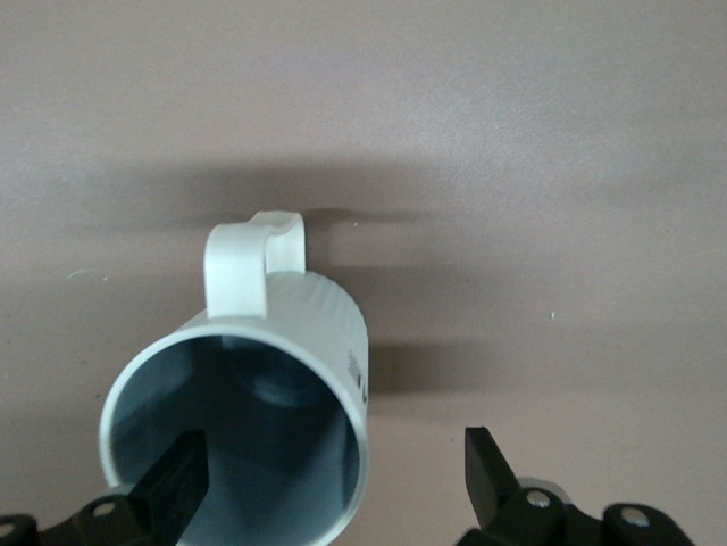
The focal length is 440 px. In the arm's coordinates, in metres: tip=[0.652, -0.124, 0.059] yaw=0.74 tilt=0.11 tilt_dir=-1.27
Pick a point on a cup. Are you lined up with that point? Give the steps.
Cup: pixel (266, 370)
Spot straight below the gripper: (337, 434)
Offset right in the picture: about -0.042 m
Offset up in the picture: about 0.000 m
Picture right, in the arm's axes = (cos(yaw), sin(yaw)) = (cos(0.74), sin(0.74)) = (0.738, 0.674)
Picture up, in the arm's axes = (-sin(yaw), cos(yaw)) = (-0.674, 0.738)
Move = offset right * picture right + offset up * picture up = -0.042 * (0.738, 0.674) + 0.000 * (-0.674, 0.738) = (-0.031, -0.028) m
Goal = tip + move = (0.652, -0.124) + (-0.031, -0.028) = (0.621, -0.152) m
Length of the move = sqrt((-0.031)^2 + (-0.028)^2) = 0.042 m
Lined up (within 0.02 m)? 0.042 >= 0.02, so no
